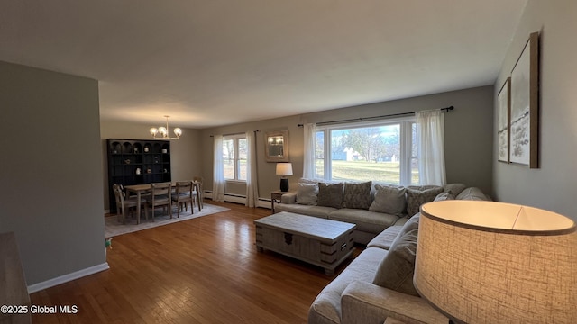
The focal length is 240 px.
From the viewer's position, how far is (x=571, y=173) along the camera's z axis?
934 millimetres

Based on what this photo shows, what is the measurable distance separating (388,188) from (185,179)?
605 centimetres

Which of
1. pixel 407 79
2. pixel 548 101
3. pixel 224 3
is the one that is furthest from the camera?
pixel 407 79

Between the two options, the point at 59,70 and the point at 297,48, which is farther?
the point at 59,70

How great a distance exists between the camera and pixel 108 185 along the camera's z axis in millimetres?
5855

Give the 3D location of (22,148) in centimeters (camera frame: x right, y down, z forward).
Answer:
(-264, -13, 236)

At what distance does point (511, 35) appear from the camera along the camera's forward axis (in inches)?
73.8

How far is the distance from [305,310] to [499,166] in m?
2.62

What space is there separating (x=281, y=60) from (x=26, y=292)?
93.7 inches

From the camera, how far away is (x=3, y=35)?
1753mm

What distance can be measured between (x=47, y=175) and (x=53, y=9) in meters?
1.85

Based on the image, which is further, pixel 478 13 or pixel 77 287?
pixel 77 287

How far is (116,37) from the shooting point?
182cm

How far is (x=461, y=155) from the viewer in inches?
141

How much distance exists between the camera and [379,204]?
372 cm

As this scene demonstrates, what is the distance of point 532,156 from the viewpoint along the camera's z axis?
1.31m

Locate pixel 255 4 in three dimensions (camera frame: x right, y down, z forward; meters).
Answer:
(-0.20, -0.96, 1.46)

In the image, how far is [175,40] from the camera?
6.22ft

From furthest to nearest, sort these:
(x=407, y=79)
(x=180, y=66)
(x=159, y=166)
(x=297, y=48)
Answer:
1. (x=159, y=166)
2. (x=407, y=79)
3. (x=180, y=66)
4. (x=297, y=48)

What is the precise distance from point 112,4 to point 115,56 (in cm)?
90

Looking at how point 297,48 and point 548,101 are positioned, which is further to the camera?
point 297,48

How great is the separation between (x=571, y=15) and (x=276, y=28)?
148 cm

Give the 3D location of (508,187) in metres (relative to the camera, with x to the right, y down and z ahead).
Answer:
(2.02, 0.24, 2.19)
